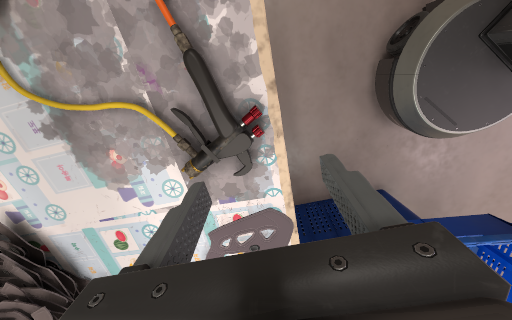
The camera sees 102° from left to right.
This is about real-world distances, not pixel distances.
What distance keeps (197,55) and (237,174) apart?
19.2cm

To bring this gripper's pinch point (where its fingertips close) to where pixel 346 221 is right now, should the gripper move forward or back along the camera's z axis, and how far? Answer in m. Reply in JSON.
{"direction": "back", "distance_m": 0.047}

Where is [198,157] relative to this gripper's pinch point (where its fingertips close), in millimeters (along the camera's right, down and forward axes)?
(-100, -19, 191)

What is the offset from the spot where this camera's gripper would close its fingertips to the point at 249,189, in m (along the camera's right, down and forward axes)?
(-0.017, 0.041, 0.245)

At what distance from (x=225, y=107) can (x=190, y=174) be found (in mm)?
129

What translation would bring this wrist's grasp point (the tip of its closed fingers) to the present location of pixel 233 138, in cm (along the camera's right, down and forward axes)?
(-4.1, -4.9, 17.7)

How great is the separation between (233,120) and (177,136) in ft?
0.32

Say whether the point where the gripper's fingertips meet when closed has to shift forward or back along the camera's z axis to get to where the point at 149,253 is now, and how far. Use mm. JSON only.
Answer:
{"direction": "back", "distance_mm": 58}

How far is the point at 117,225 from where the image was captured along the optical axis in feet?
1.44

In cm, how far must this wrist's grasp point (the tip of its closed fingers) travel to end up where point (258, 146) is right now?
21.3

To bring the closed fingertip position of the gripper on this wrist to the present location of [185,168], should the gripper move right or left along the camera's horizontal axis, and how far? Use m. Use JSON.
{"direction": "left", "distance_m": 0.125}

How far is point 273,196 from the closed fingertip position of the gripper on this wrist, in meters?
0.26

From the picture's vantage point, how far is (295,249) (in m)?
0.06

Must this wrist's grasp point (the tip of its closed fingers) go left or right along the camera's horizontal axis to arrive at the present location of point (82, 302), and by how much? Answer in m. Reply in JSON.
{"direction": "left", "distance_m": 0.057}

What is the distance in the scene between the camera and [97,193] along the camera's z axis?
0.41 m

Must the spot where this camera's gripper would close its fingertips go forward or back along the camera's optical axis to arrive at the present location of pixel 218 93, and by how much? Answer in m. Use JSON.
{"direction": "forward", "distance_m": 0.155}

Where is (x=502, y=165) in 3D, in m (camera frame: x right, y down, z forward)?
(1.386, 0.031, 1.166)

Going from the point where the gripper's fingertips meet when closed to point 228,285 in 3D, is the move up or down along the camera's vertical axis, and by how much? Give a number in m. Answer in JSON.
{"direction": "down", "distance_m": 0.019}

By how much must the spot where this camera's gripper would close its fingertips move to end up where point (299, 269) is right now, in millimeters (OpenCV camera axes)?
(6, 14, -97)

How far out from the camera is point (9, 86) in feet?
1.09
